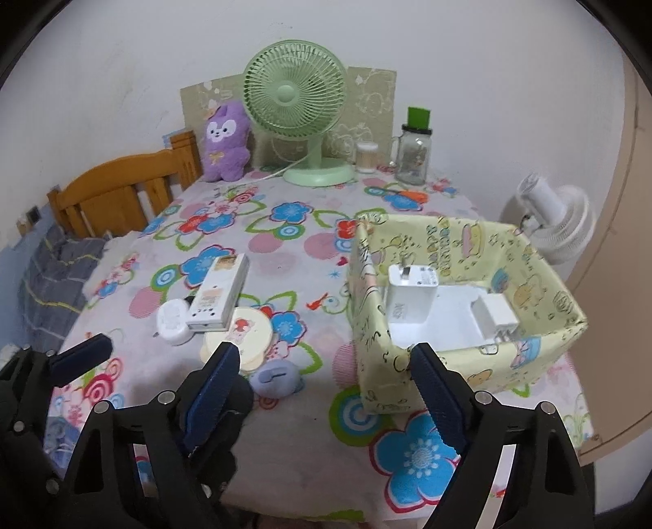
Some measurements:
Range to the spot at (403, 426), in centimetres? approximately 17.5 centimetres
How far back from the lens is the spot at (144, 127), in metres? approximately 0.534 metres
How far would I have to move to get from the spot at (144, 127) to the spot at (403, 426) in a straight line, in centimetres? approximately 95.1 centimetres
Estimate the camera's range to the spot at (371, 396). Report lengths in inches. approximately 6.1 inches
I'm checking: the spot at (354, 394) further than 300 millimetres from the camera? no
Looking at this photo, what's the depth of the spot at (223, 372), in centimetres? approximately 9.0 centimetres
